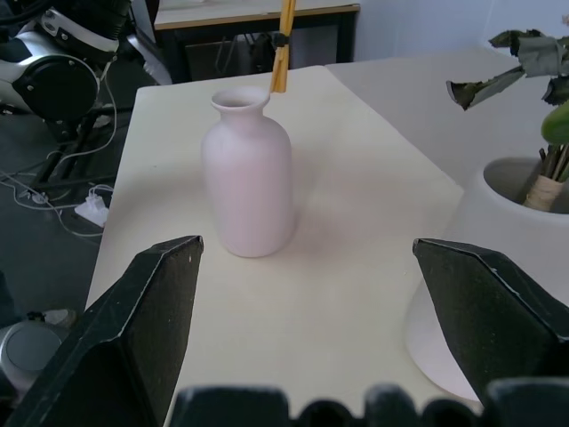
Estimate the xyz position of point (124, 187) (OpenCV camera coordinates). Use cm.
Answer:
(-19.8, -3.3, 44.4)

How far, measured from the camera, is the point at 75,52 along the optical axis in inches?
12.15

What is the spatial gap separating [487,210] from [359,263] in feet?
0.551

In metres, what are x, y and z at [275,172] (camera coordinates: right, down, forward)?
(-0.004, -0.032, 0.278)

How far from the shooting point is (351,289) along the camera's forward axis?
29.8cm

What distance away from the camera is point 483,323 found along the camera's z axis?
2.87 inches

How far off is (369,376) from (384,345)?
0.027m

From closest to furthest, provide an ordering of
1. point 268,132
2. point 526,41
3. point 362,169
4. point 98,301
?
1. point 98,301
2. point 526,41
3. point 268,132
4. point 362,169

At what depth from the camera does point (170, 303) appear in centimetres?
7.6

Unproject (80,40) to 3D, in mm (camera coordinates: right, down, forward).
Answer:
(-177, -153, 307)

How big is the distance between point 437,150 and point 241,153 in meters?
0.320

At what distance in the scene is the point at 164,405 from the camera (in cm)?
7.0

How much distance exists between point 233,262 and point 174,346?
0.838ft

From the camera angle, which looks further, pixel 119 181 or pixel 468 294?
pixel 119 181

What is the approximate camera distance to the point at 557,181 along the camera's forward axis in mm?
166

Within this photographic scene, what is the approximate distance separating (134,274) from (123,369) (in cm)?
1.8

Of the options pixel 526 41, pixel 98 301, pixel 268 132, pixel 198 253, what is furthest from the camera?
pixel 268 132

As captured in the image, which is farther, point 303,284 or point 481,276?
point 303,284

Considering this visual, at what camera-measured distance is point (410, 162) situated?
17.75 inches

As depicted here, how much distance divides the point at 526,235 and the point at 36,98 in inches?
14.18

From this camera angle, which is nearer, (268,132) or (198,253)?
(198,253)

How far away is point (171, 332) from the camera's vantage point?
0.246 feet

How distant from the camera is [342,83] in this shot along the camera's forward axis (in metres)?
0.695
